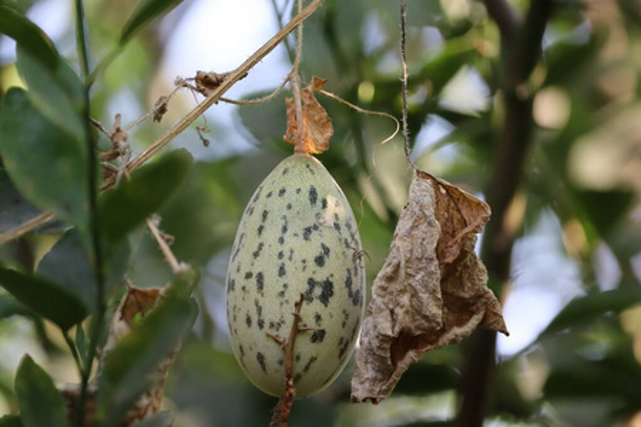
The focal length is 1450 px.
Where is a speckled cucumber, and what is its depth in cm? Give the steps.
Pixel: (289, 268)
Opposite edges: (298, 396), (301, 154)
Size in pixels = sqrt((301 - 298)^2 + (396 - 154)^2) = 242 px
Physical size ≈ 6.7 cm
Depth = focal length * physical size / size in pixels = 1450 * 6.7 / 242 = 40.1 cm
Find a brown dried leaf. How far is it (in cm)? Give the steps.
Pixel: (426, 288)
Opposite edges: (378, 402), (463, 194)
Size in pixels = sqrt((463 - 378)^2 + (402 - 194)^2) = 225 px
Physical size ≈ 6.2 cm
Depth = focal length * physical size / size in pixels = 1450 * 6.2 / 225 = 40.0 cm
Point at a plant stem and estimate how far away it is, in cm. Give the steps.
Pixel: (74, 352)
Opposite edges: (64, 332), (81, 376)
Size in pixels = sqrt((81 - 64)^2 + (376 - 332)^2) = 47 px
Physical size ≈ 1.2 cm
Depth = focal length * physical size / size in pixels = 1450 * 1.2 / 47 = 37.0 cm
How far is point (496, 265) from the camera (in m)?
0.560
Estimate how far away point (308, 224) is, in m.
0.403
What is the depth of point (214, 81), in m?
0.415
